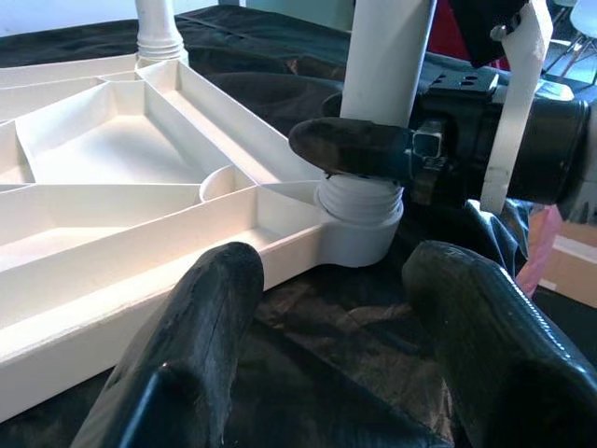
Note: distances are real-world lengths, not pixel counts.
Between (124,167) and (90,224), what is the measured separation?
0.216 feet

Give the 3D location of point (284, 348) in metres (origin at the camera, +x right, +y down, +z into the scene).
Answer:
(-0.009, 0.059, 0.180)

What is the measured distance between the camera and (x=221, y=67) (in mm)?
437

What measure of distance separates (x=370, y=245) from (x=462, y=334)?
138 mm

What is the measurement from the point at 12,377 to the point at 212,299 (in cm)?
11.2

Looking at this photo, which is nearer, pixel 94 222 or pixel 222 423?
pixel 222 423

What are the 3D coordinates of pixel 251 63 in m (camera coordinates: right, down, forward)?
(-0.060, -0.190, 0.446)

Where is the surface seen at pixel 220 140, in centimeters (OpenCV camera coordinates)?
(-6.6, -6.7, 30.4)

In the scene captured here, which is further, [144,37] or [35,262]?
[144,37]

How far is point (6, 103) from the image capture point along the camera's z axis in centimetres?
29.5

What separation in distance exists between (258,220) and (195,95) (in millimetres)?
182

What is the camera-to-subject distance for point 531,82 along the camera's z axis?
0.138 metres

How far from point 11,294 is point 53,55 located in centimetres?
38.4

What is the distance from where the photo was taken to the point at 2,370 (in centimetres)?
12.9

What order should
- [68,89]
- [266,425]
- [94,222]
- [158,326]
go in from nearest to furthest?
[158,326]
[266,425]
[94,222]
[68,89]

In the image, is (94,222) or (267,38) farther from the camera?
(267,38)

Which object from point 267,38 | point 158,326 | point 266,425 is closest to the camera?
point 158,326

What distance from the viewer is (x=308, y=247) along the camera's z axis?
0.678 ft

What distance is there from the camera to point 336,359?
17.8cm

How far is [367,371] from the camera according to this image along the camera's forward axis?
17.4 cm

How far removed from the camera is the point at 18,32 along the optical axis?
1.612ft

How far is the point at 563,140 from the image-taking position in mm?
150

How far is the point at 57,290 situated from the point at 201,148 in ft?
0.430
